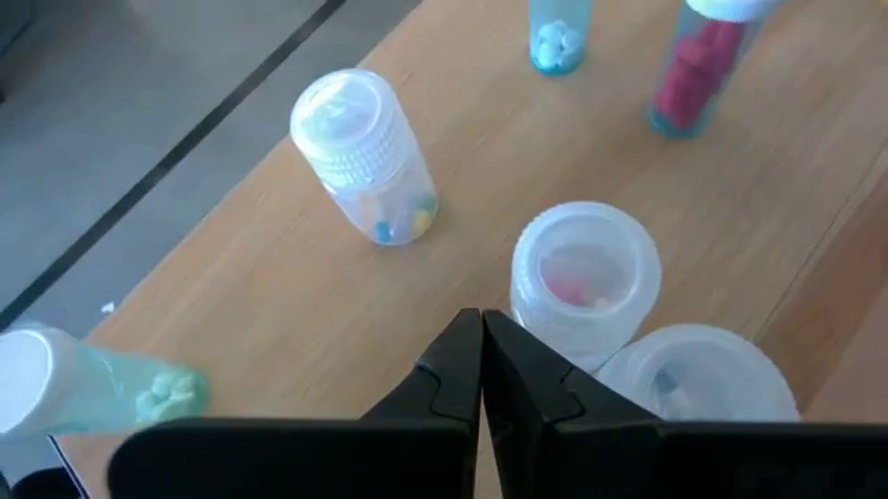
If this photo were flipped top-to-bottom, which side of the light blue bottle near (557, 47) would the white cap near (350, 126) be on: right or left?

Left

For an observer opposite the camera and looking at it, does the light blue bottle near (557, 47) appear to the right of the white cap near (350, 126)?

No

